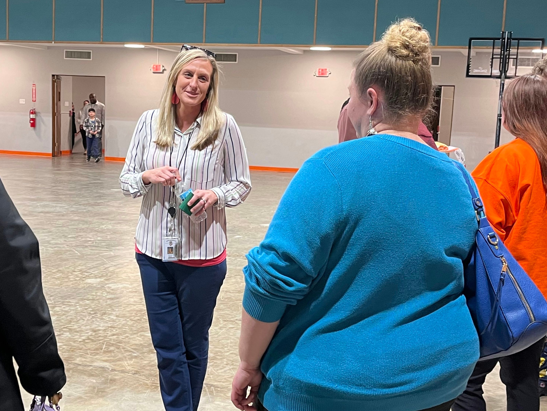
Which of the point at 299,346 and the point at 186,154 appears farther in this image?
the point at 186,154

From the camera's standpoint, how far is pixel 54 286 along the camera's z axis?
16.9 ft

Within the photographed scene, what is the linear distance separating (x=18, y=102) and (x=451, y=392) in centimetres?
1905

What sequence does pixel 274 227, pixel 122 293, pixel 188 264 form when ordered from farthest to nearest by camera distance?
pixel 122 293 > pixel 188 264 > pixel 274 227

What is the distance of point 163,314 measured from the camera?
2.60 metres

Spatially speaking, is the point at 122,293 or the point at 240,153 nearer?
the point at 240,153

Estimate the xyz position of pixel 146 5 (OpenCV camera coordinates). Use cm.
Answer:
(-319, -501, 1578)

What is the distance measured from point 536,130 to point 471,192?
0.93 metres

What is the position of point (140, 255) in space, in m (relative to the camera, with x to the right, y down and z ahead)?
(-0.56, 0.21, 2.65)

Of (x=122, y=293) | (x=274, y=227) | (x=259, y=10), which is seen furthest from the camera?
(x=259, y=10)

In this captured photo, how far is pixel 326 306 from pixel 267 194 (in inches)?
412

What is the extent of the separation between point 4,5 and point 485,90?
1262cm

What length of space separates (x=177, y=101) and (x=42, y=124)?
55.5 ft

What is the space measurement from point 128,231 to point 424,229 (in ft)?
21.8

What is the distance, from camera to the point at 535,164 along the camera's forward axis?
2.22m

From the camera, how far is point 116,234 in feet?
24.4

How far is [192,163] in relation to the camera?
2654 millimetres

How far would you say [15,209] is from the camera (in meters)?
1.43

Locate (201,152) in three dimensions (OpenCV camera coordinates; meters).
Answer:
(-0.31, -0.23, 2.67)

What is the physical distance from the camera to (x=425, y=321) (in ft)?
4.31

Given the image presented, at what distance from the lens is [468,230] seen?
1391mm

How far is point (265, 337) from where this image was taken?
1315 millimetres

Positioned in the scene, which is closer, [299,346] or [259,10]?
[299,346]
